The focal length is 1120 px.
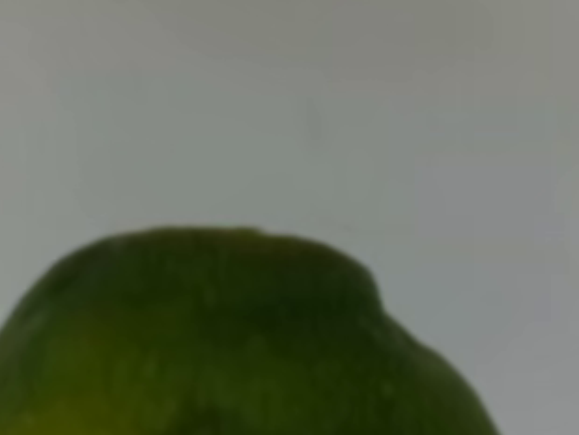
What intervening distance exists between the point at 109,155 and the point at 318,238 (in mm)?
47

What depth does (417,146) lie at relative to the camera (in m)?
0.242

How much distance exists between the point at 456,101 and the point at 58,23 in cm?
8.5

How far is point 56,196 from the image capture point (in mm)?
234

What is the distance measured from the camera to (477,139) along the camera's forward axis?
0.244 meters

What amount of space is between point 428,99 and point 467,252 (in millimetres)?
33

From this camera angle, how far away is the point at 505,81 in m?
0.245

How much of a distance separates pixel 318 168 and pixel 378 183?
1.3 cm

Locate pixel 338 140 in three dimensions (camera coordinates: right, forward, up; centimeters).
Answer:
(1.0, 24.1, 1.6)

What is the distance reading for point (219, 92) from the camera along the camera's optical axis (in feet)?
0.783

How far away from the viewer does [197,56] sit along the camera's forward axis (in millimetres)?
238

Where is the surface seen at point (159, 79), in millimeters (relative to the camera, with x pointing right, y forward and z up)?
(-27, 237, 29)

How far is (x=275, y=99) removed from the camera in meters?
0.240

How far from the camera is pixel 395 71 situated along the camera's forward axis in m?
0.243

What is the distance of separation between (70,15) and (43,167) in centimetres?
3.2

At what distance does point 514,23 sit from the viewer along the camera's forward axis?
0.246m

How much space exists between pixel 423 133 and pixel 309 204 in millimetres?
28

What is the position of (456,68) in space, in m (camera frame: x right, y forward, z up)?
(0.034, 0.244, 0.031)
